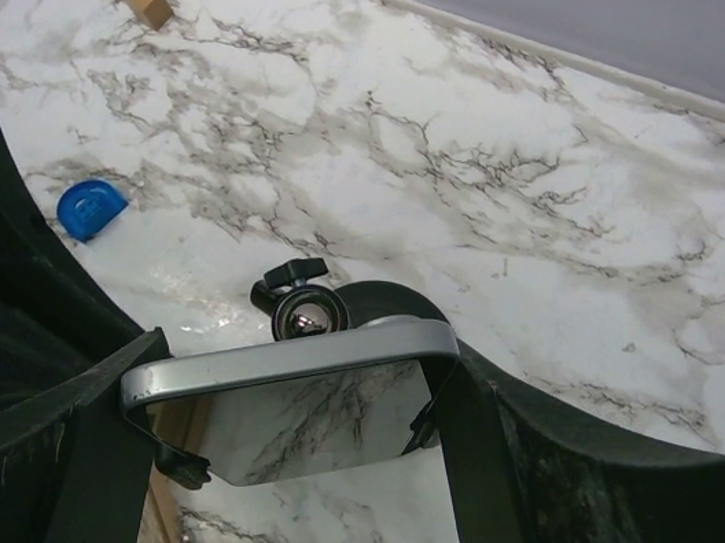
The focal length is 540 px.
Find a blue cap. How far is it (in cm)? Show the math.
Location: (92, 206)
Edge pixels: (64, 228), (110, 185)
Span in the image = sqrt((110 - 64)**2 + (228 - 185)**2) = 63 px
Physical span ~ 4.8 cm
Distance = focal length * physical span / span in the image = 540 * 4.8 / 63 = 41.1 cm
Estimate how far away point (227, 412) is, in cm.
11.9
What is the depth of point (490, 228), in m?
0.363
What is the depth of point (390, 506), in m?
0.325
